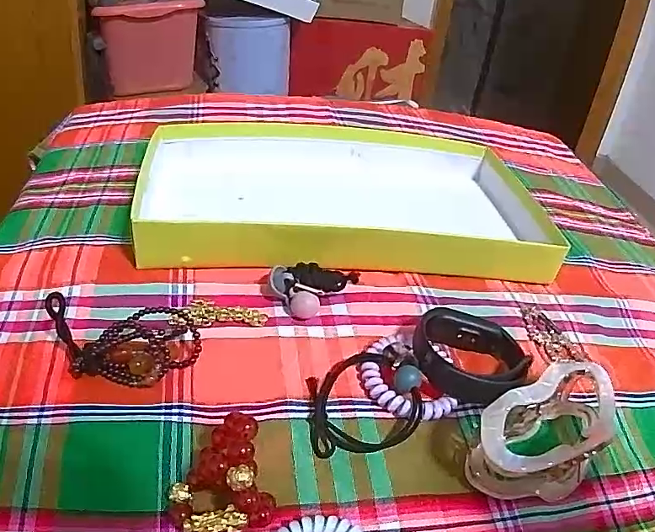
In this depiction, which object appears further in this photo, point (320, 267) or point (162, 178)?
point (162, 178)

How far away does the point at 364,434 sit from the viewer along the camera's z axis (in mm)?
221

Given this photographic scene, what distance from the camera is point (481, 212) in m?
0.406

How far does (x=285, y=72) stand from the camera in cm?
118.6

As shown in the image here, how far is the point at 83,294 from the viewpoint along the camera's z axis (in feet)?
0.876

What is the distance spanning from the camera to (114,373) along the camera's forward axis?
22.6cm

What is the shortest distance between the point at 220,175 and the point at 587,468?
12.45 inches

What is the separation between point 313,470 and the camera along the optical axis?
7.96 inches

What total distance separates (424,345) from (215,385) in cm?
10.1

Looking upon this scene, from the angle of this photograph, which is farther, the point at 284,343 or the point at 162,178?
the point at 162,178

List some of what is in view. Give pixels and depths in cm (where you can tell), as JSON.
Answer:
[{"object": "yellow tray", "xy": [346, 248], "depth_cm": 30.2}, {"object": "pale coil", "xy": [375, 404], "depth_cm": 23.6}, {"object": "black band", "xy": [468, 353]}, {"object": "dark bead string", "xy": [131, 353]}]

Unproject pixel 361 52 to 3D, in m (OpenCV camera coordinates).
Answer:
(0.097, -0.563, 1.270)

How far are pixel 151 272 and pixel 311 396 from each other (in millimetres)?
124

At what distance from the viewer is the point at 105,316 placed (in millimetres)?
257

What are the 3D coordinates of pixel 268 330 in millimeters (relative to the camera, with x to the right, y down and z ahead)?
(-31, 33, 265)

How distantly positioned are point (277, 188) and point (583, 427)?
26.1cm

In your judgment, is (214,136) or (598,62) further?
(598,62)

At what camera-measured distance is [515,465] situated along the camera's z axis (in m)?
0.186
